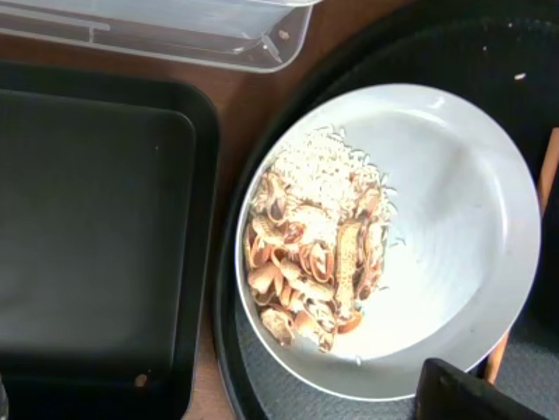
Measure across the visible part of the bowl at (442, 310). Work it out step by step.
True size ≈ 18.7 cm
Opposite edges: (243, 307), (529, 174)
Size in pixels = √((529 − 243)² + (307 − 174)²) = 315 px
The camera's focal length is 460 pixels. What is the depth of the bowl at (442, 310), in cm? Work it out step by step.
Depth = focal length × true size ÷ size in pixels = 460 × 18.7 ÷ 315 = 27.3 cm
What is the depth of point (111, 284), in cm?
26.8
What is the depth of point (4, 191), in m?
0.255
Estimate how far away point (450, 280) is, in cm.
28.8
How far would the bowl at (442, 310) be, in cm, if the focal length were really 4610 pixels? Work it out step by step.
Depth = focal length × true size ÷ size in pixels = 4610 × 18.7 ÷ 315 = 273.7 cm
